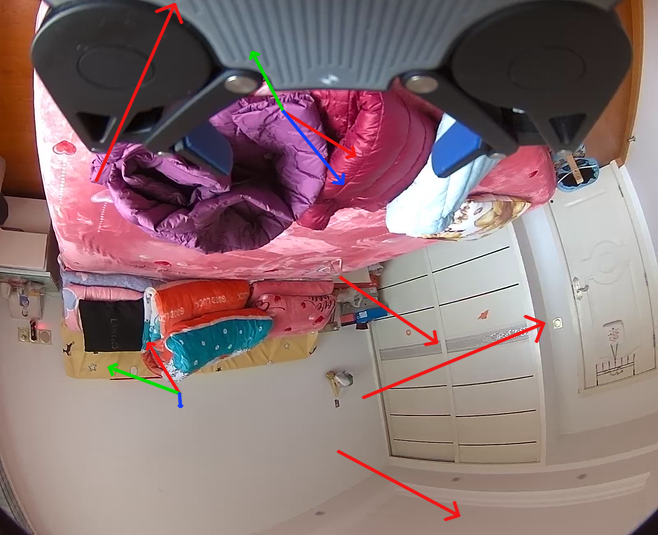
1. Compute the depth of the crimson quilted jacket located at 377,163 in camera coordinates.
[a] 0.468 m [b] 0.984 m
a
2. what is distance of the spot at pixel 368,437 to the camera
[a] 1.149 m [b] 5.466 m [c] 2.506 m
c
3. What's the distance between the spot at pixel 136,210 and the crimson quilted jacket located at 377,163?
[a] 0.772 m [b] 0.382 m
b
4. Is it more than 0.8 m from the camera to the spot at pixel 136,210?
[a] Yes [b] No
b
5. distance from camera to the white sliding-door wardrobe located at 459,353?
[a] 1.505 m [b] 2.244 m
b
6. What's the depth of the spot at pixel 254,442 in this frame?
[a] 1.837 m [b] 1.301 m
a
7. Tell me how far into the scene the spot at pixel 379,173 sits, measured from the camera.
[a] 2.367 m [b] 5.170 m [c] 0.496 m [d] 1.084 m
c
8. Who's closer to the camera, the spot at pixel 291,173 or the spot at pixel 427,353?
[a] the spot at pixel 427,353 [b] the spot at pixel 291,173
b
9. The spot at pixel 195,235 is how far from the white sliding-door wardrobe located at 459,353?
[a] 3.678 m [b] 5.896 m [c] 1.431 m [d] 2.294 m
d
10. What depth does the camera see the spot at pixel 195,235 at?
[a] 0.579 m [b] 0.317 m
a
